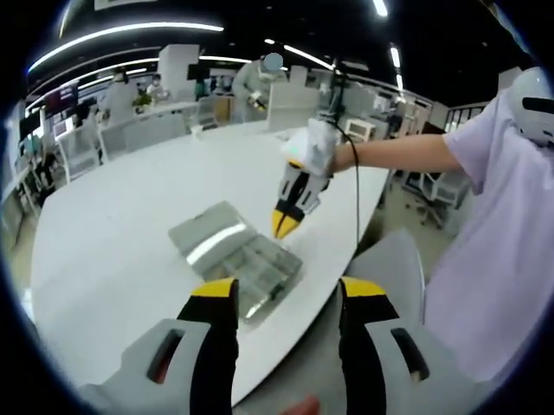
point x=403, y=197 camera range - 239.6 cm
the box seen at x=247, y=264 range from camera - 32.7 cm
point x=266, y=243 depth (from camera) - 37.5 cm
